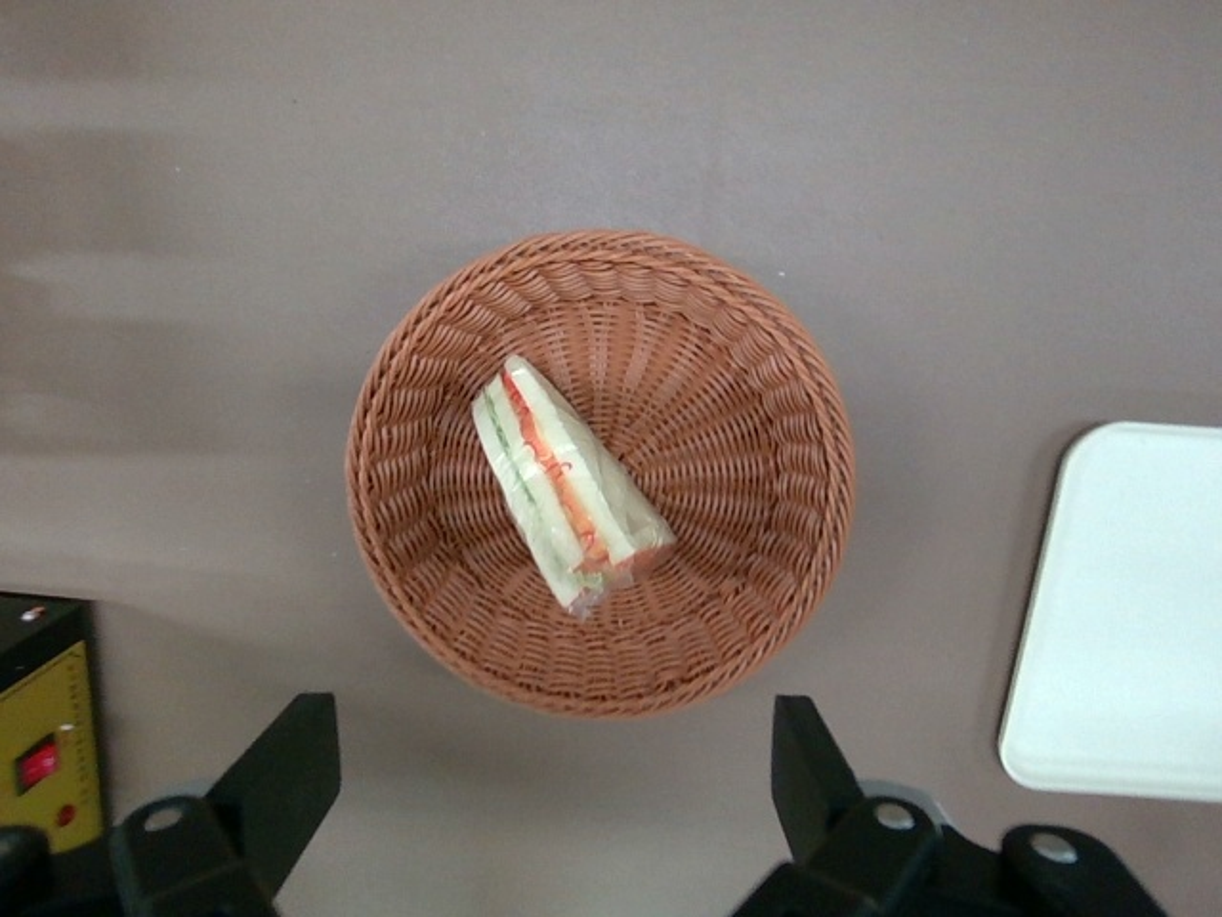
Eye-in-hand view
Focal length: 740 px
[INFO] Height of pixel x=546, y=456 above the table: 0.085 meters
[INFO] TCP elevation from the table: 0.321 meters
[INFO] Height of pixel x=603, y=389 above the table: 0.019 meters
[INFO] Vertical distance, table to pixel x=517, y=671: 0.044 meters
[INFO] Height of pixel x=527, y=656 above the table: 0.034 meters
